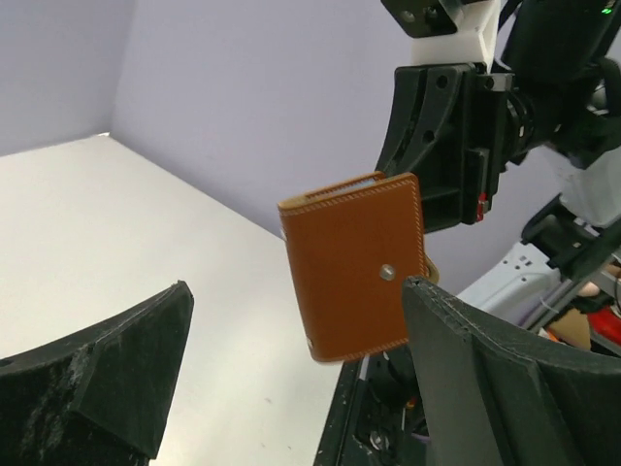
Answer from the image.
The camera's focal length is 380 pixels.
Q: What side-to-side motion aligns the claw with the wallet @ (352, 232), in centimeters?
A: For the wallet @ (352, 232): 2.7 cm to the right.
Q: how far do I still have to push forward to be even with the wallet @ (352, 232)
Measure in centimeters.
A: 5.0 cm more.
